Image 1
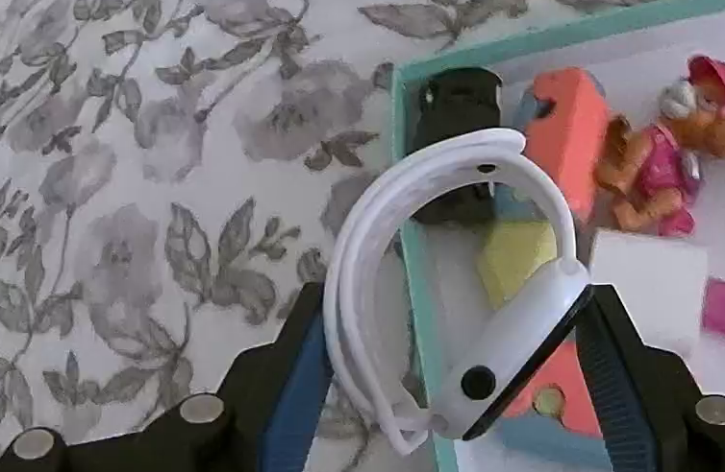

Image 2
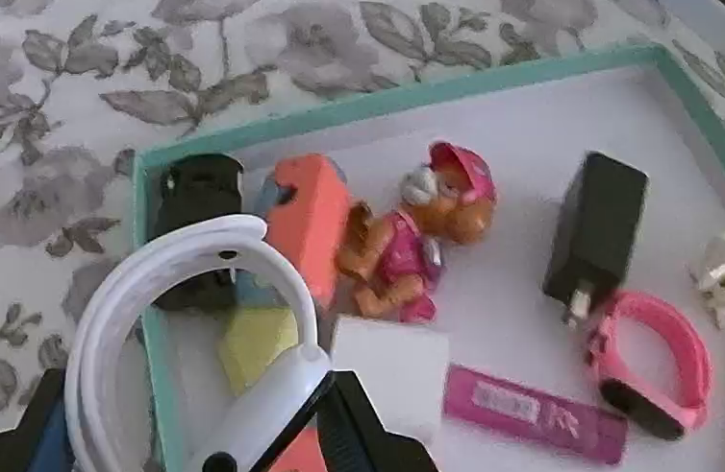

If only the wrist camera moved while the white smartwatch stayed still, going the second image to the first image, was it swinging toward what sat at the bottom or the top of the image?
The bottom.
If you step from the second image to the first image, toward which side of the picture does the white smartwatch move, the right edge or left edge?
Right edge.
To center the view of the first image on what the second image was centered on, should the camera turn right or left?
Right.
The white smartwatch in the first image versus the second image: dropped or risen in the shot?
Risen.
